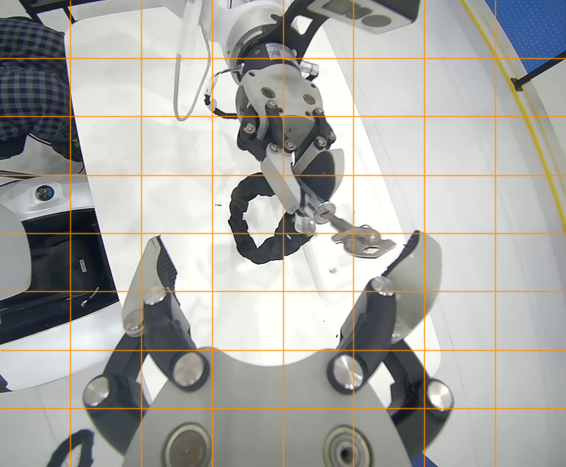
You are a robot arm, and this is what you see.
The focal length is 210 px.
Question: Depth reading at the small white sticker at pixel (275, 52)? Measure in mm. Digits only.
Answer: 182

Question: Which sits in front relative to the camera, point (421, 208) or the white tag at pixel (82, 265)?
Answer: white tag at pixel (82, 265)

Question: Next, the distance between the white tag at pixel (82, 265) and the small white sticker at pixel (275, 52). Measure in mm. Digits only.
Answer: 791

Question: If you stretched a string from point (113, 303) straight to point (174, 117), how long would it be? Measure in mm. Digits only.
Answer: 527

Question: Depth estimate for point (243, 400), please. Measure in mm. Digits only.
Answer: 53

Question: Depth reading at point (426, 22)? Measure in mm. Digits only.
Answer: 1533

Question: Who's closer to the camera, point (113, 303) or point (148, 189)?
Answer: point (148, 189)

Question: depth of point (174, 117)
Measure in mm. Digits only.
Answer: 410

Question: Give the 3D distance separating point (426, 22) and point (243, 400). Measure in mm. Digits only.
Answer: 2579

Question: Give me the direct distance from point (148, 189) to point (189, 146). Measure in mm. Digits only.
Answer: 114

